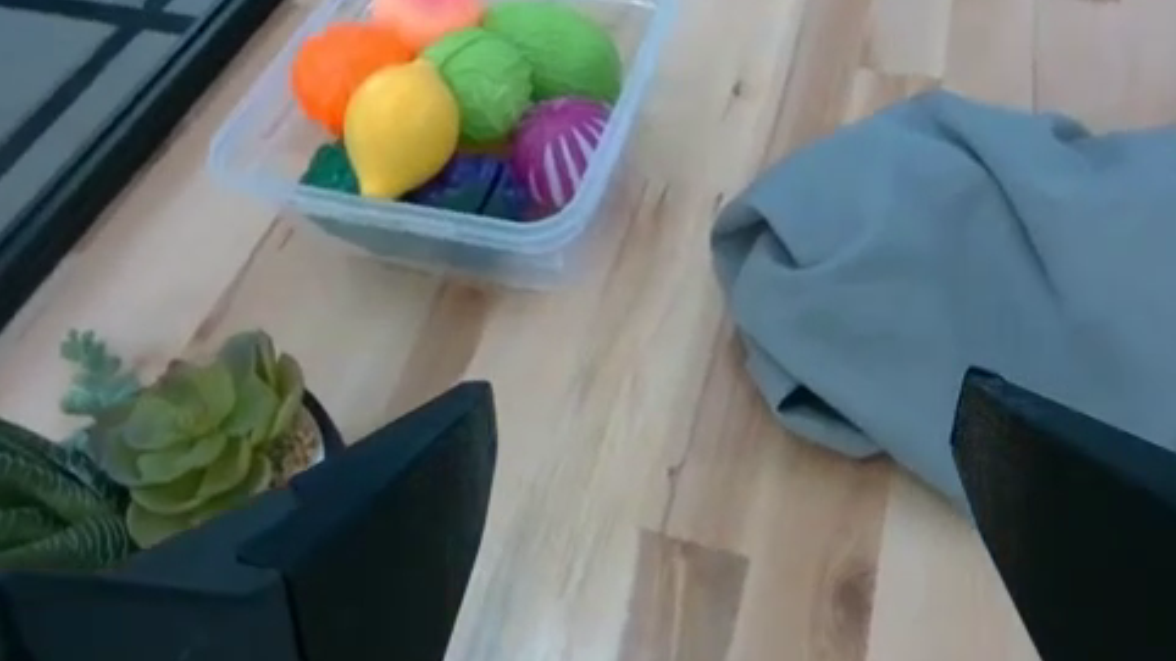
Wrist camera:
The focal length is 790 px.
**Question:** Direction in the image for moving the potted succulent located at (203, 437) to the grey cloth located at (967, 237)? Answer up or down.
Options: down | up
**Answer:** up

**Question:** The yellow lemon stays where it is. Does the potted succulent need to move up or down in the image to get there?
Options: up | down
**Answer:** up

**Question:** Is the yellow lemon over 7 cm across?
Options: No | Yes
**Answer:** No

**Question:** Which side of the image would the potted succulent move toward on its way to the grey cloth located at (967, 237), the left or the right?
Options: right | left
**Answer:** right

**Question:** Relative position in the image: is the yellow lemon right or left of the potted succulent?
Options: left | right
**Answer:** right

